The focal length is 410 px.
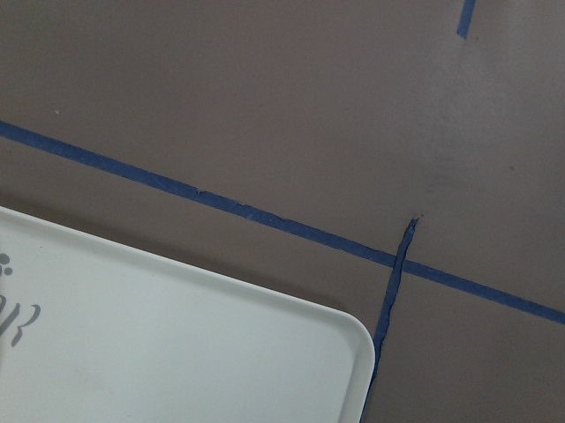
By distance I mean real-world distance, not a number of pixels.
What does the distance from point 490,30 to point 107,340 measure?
0.40 meters

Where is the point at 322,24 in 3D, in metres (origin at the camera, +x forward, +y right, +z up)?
(0.329, 0.032, 0.152)

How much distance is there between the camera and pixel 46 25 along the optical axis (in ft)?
0.94

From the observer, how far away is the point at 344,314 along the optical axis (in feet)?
0.99

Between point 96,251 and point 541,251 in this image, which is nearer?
point 96,251

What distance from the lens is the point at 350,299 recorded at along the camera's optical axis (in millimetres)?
316

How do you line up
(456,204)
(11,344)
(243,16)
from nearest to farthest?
(11,344), (243,16), (456,204)

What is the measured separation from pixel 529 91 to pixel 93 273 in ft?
1.28

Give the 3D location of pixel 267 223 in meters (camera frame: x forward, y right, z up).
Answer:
(0.307, -0.011, -0.007)

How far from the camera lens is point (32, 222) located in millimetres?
268

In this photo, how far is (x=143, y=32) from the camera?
0.985ft

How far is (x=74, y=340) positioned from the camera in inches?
10.72

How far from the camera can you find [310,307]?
0.30 meters

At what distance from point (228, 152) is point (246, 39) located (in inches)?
3.56

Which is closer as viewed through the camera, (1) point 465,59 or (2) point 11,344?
(2) point 11,344

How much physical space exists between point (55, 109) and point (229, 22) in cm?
14.1

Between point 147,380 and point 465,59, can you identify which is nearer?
point 147,380

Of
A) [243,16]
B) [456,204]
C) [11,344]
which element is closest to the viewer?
[11,344]

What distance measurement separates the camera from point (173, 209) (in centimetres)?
29.4

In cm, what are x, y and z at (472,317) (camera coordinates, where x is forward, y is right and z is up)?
(33.5, 15.5, -8.5)

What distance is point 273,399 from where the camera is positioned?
0.29 m

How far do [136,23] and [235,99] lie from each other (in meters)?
0.09

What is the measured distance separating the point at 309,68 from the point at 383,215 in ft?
0.43
